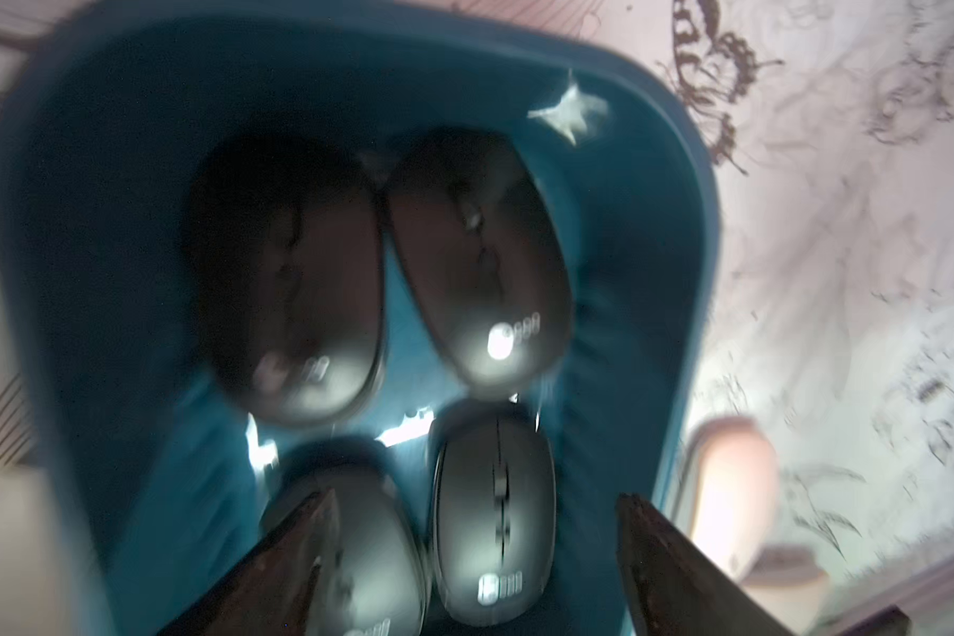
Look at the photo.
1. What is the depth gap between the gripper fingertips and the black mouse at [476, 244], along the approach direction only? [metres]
about 0.058 m
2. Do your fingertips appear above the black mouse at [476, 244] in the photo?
no
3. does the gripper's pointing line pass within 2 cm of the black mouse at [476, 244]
no
